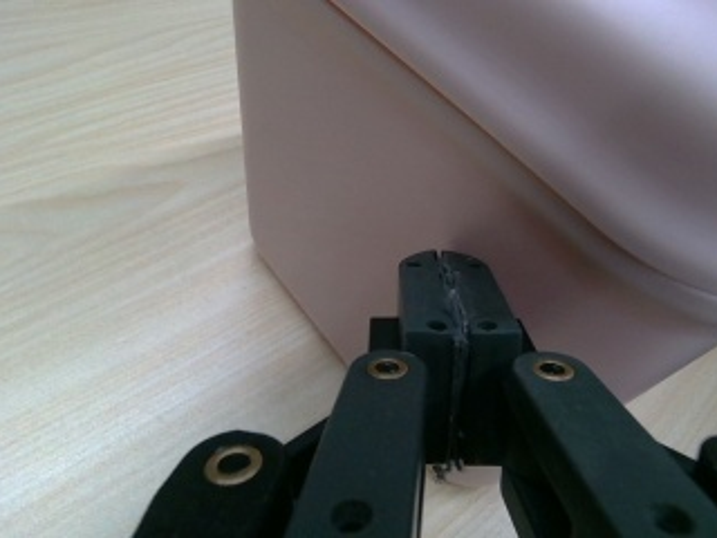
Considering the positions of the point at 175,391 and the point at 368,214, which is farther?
the point at 175,391

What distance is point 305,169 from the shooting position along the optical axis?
147 millimetres

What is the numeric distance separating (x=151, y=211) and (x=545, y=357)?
19.8 centimetres

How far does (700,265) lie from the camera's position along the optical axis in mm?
63

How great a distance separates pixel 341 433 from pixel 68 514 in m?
0.134

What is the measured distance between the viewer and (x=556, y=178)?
7.0 centimetres

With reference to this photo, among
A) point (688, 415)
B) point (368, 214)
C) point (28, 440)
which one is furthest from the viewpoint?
point (688, 415)

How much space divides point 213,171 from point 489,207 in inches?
7.47

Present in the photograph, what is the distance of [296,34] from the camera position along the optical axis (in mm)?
107

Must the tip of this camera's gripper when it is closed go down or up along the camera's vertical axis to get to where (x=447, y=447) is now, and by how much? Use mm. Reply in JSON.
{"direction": "down", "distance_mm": 23}

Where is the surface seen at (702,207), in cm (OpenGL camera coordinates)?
(4.6, 0.8, -6.1)

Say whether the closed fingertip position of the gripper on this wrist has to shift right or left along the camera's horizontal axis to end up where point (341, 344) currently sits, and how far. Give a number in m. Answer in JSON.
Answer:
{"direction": "left", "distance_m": 0.025}

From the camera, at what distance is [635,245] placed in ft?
0.216

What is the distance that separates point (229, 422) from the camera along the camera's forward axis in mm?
172

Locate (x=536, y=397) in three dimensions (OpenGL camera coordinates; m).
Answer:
(0.025, -0.018, -0.065)

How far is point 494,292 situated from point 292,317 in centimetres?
12.6

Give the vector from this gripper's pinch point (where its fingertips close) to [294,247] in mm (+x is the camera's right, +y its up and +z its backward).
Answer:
(-42, 15, -71)

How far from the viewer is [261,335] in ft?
0.639

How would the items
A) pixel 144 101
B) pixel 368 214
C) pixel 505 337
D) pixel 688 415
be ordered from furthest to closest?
pixel 144 101, pixel 688 415, pixel 368 214, pixel 505 337

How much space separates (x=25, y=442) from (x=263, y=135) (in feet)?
0.405

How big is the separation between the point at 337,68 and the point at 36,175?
191 millimetres

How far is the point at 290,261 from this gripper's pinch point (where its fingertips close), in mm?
91

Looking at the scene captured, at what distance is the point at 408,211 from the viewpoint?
10.7cm

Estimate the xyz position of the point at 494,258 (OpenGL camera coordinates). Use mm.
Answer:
(26, 2, -91)

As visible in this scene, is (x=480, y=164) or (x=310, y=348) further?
(x=310, y=348)

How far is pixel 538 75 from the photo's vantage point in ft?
0.224

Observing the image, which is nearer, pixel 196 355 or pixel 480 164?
pixel 480 164
